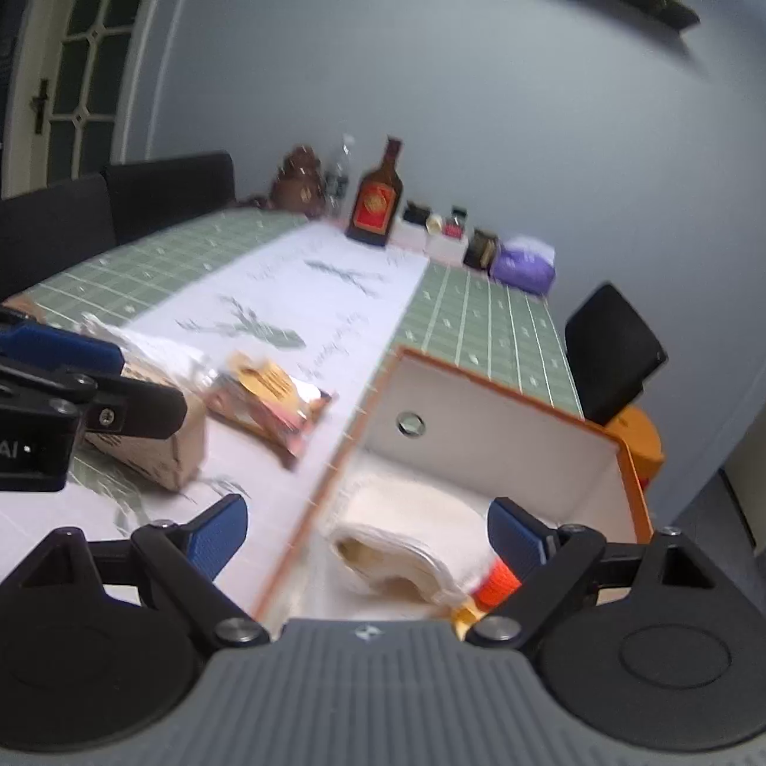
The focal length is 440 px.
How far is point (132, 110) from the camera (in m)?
1.041
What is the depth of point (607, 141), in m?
0.840
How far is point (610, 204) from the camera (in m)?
0.919
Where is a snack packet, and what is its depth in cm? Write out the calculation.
Pixel: (256, 397)
Opposite edges: (222, 372), (311, 431)
Span in the image = √((311 - 222)² + (431 - 372)²) = 107 px
Real span ≈ 9.7 cm
Distance = focal length × real span / span in the image = 440 × 9.7 / 107 = 39.9 cm
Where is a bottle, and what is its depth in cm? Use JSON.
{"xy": [380, 187], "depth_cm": 88.8}
